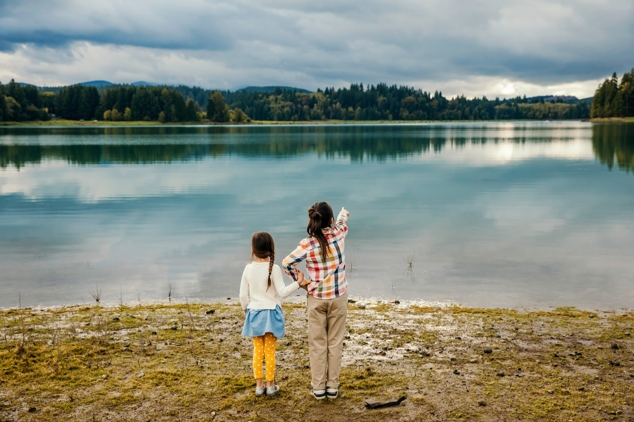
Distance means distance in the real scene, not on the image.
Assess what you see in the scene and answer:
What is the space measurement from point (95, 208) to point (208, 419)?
2244 centimetres

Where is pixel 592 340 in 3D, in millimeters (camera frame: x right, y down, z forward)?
(4785, 2243, 8266)

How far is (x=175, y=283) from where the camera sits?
1308cm

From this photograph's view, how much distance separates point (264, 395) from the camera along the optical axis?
6328 mm

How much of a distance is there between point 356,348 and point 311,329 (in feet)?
6.39

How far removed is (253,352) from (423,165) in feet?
134

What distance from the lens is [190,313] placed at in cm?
966

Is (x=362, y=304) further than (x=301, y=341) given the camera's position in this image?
Yes

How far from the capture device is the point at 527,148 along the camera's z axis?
6462 cm

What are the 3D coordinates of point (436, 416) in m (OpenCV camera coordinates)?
(1.46, 2.50, 5.79)

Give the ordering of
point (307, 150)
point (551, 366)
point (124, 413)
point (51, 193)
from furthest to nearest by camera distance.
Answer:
point (307, 150) > point (51, 193) > point (551, 366) > point (124, 413)

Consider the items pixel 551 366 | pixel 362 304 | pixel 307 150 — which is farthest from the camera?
pixel 307 150

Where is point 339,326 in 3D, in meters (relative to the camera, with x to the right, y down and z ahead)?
(0.31, 1.55, 6.35)

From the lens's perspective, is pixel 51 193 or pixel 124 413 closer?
pixel 124 413

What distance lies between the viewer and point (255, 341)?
6543 mm

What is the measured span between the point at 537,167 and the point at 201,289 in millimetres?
38100

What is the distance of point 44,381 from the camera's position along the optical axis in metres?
6.71

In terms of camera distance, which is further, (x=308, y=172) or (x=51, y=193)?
(x=308, y=172)

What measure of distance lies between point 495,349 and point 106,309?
8176 mm

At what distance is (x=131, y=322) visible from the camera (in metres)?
9.45

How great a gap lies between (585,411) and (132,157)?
55.8 m

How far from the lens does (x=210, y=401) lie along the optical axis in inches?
244

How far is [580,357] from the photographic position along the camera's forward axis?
744cm
